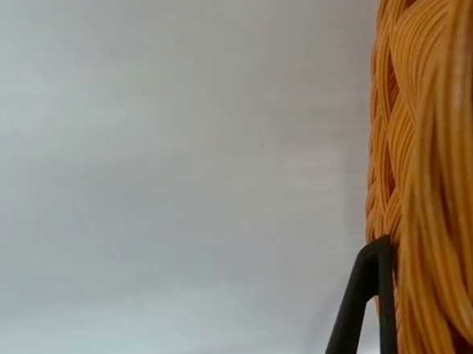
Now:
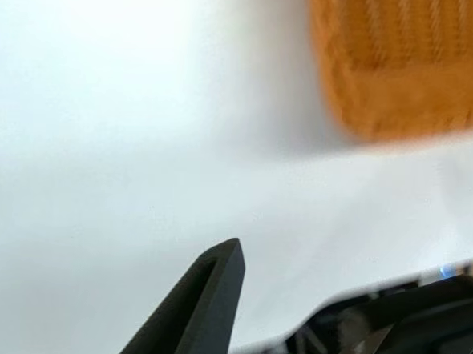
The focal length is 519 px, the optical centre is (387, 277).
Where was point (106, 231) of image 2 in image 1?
out of view
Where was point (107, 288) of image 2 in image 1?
out of view
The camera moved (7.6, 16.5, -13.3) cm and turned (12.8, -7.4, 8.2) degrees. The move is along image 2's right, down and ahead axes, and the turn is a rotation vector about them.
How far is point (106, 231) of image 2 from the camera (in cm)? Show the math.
Same point in image 1: out of view, so can't triangulate
Depth by eye ≈ 33.4 cm
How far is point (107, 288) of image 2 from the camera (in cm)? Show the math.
Same point in image 1: out of view, so can't triangulate
Depth by eye ≈ 34.7 cm
